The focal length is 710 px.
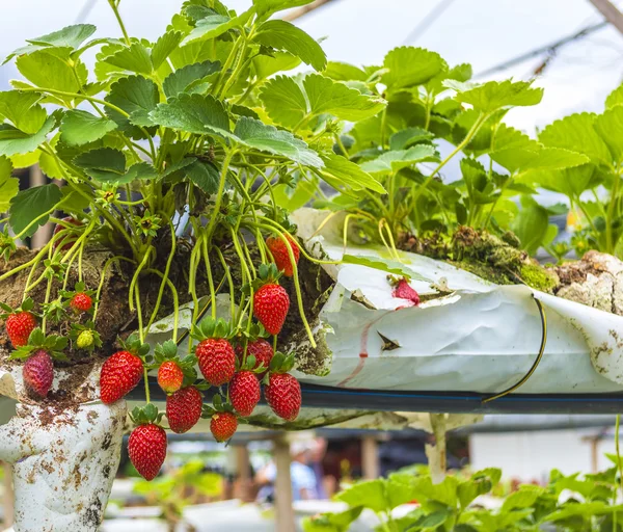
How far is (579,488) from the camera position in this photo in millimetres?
1278

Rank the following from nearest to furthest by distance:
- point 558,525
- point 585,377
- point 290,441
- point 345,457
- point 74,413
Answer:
point 74,413, point 585,377, point 558,525, point 290,441, point 345,457

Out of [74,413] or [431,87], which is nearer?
[74,413]

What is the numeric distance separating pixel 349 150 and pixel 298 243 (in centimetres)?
43

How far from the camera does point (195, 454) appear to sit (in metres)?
7.80

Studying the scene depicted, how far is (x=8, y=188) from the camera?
75 cm

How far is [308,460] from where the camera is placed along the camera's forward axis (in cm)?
655

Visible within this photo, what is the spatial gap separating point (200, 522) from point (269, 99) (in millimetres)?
3120

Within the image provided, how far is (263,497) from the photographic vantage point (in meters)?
5.06

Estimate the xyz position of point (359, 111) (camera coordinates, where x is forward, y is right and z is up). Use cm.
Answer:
(73, 5, 16)

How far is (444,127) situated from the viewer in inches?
41.1

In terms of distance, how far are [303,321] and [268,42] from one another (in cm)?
25

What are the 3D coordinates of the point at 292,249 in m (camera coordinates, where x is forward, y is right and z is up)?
(0.68, -0.02, 0.02)

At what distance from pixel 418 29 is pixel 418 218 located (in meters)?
2.16

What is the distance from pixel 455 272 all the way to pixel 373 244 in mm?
144

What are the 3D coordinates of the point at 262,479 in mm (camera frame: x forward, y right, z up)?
(5434, -376, -1625)

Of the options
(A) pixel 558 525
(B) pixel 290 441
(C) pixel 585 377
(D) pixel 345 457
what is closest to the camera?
(C) pixel 585 377

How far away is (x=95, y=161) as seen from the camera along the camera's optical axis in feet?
2.14

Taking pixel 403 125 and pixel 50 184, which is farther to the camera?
pixel 403 125

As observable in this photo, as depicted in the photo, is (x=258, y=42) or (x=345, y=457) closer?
(x=258, y=42)

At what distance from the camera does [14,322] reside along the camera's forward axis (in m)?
0.61

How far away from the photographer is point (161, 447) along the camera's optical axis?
22.8 inches

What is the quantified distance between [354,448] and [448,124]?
7072mm
